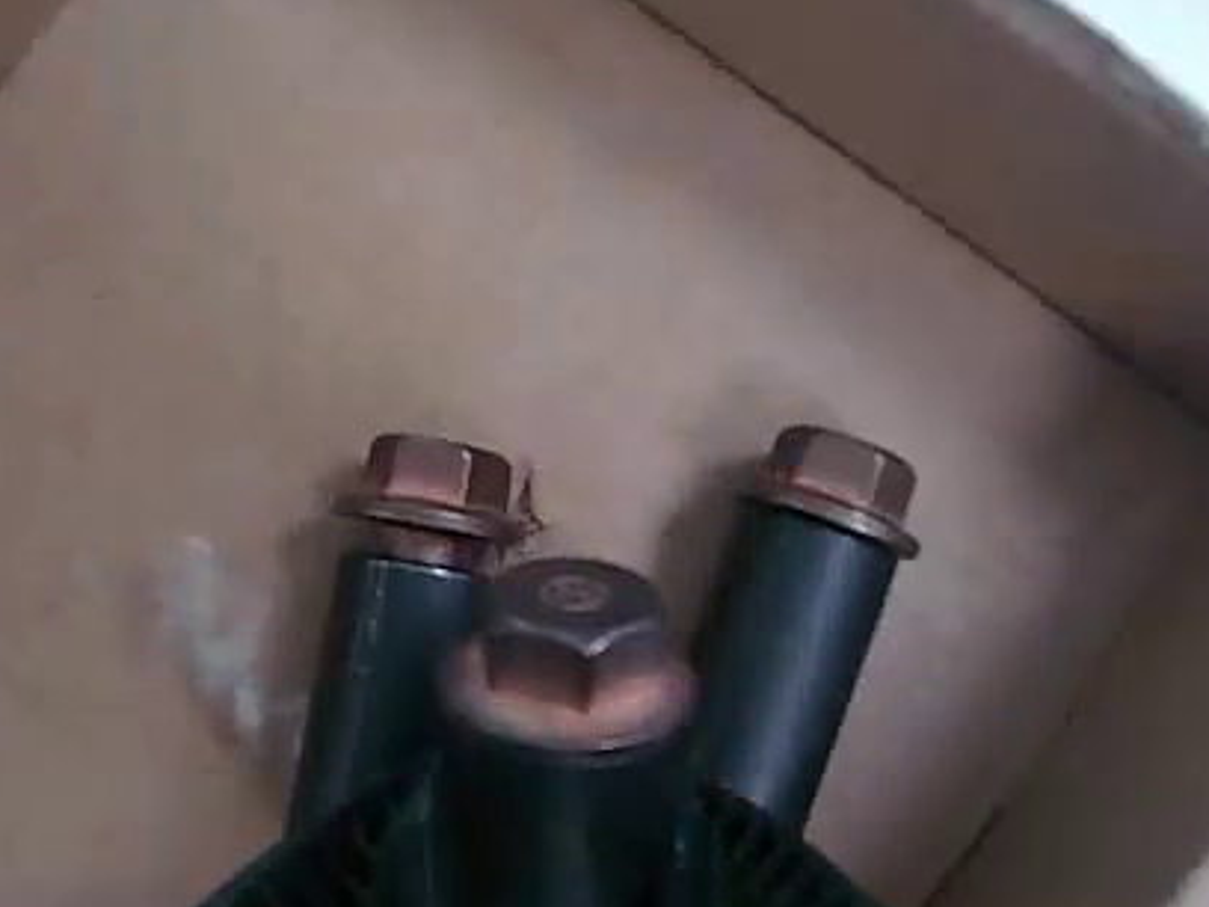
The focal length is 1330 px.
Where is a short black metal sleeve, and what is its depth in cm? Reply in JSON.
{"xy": [798, 591], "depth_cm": 16.1}
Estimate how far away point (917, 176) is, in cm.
17.0
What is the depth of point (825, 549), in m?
0.160
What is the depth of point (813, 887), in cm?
11.0
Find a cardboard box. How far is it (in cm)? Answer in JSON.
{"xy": [608, 176], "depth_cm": 17.4}
